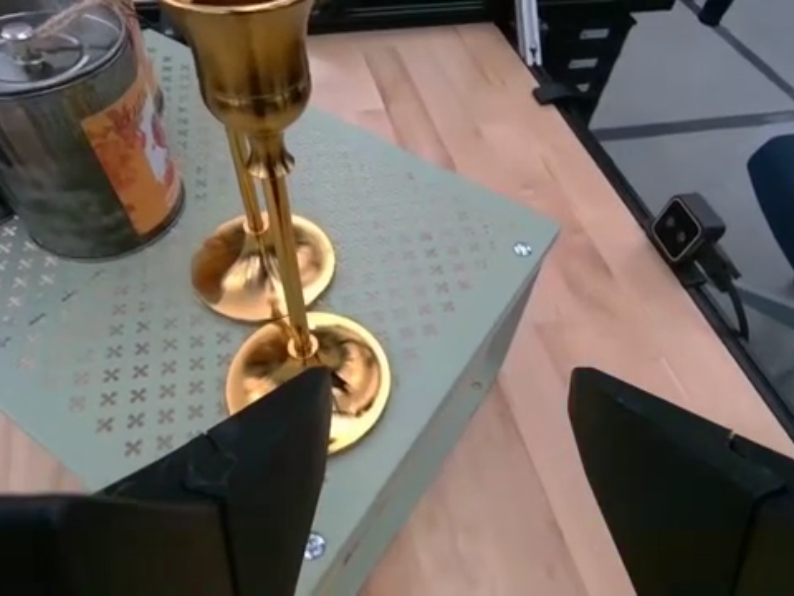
> Across and up/down, how far is the orange label seen at 124,126 from where the TCP is pointing? Roughly is fine. Write numbers in words.
left thirteen centimetres; up five centimetres
> Based on this wrist cam shot, is the gold candle stick holder seen at 245,33 left of where the TCP is now? True or false?
true
> Along the direction of approach, how far does the orange label seen at 124,126 lie ahead of the tips? Roughly is fine. Write numbers in words.
thirteen centimetres
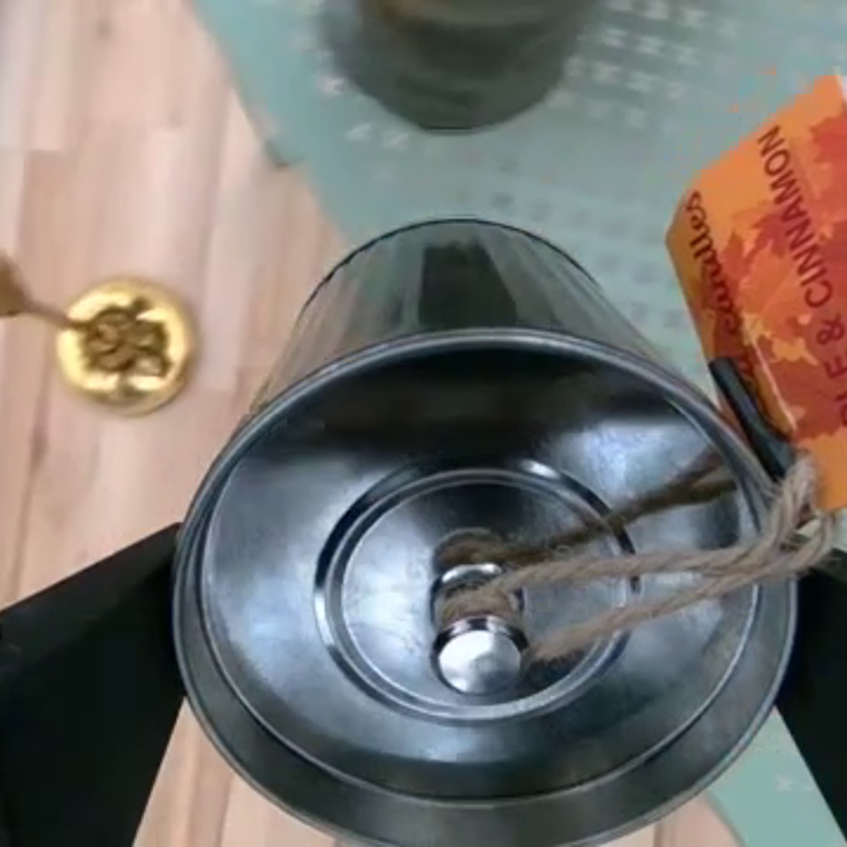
> Across and up/down, how far is the orange tag seen at 794,257 from where the TCP is pointing? Roughly is fine. Write numbers in words.
right four centimetres; up four centimetres
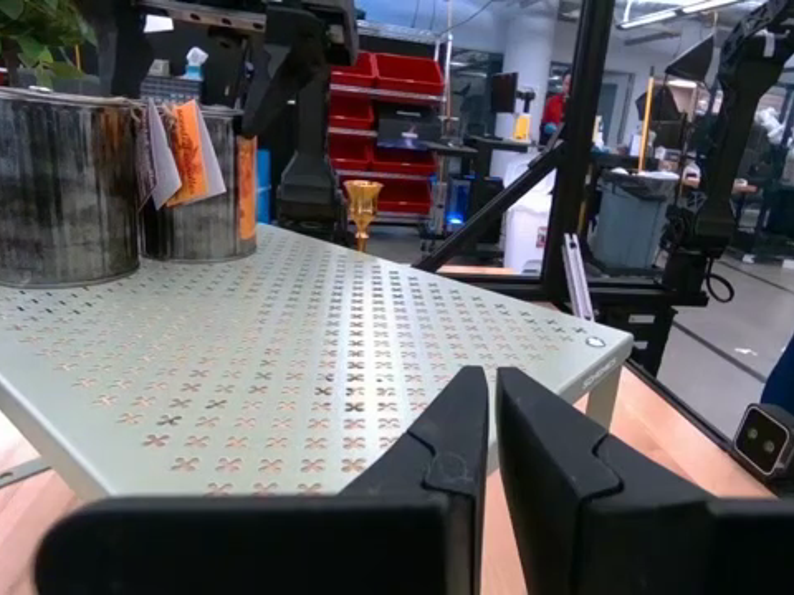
> Across and up/down, how far is the silver tin can seen at 40,142 from where the TCP is pointing? Roughly is fine. Write numbers in words.
left twenty centimetres; up four centimetres
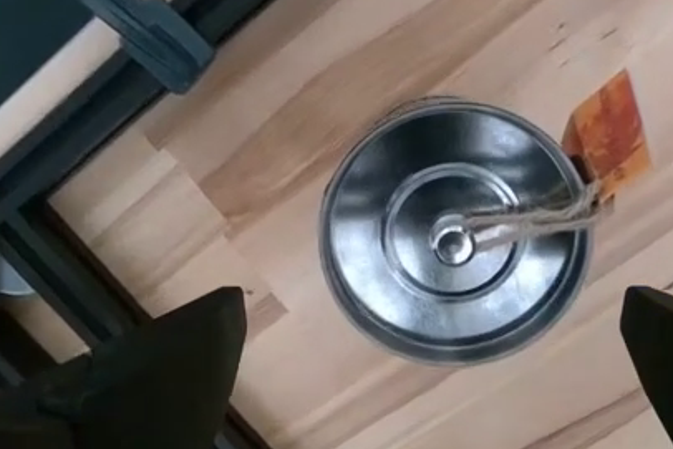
> Across and up/down, how far is the orange tag seen at 605,144 from where the TCP is pointing? Roughly is fine. Write numbers in words.
right five centimetres; up two centimetres
